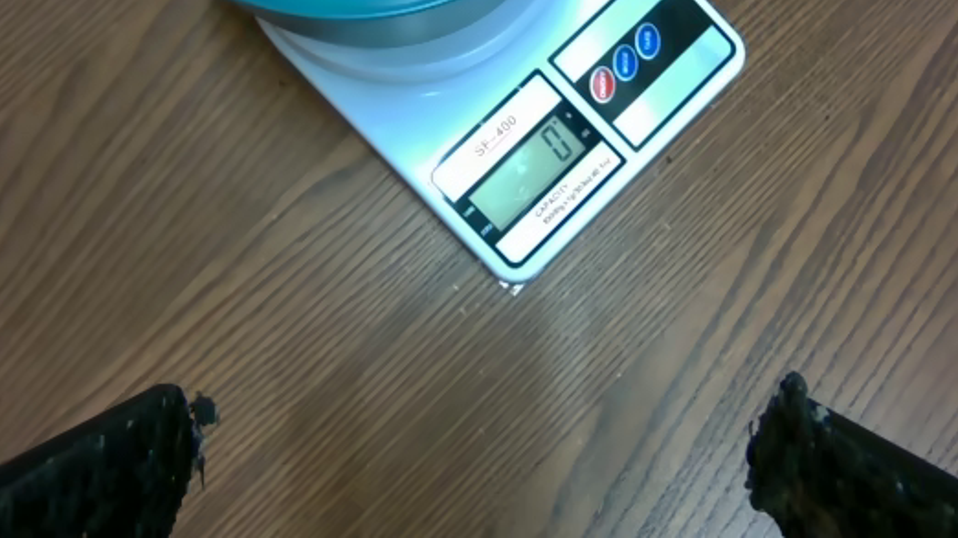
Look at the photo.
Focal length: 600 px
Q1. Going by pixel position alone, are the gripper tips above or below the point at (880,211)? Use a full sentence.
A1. In the picture, the gripper tips are below the point at (880,211).

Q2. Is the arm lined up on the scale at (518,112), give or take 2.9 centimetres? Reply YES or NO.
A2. YES

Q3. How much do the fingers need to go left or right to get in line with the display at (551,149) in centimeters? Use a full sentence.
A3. The left-right offset of the display at (551,149) with respect to the end effector is 3 centimetres right.

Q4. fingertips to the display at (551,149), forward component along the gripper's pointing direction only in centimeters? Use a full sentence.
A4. The fingertips would come level with the display at (551,149) after a forward move of 17 centimetres.

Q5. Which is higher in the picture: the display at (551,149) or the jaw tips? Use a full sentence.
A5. In the picture, the display at (551,149) appears higher than the jaw tips.

